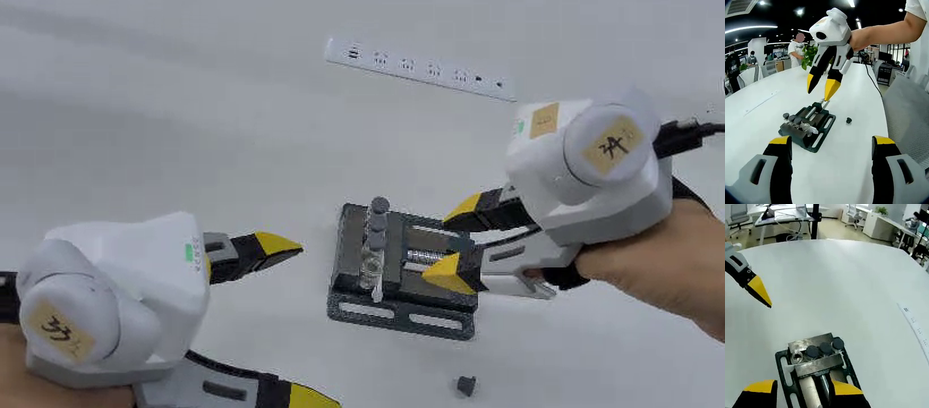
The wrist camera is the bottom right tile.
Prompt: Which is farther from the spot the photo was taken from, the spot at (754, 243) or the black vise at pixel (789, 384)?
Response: the spot at (754, 243)

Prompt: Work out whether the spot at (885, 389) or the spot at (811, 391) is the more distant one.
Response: the spot at (885, 389)

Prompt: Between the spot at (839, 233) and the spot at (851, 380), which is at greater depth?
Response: the spot at (839, 233)

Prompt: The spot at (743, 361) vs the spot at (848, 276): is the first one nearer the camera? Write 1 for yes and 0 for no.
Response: 1

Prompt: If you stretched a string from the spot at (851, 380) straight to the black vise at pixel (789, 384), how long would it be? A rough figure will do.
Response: ~12cm

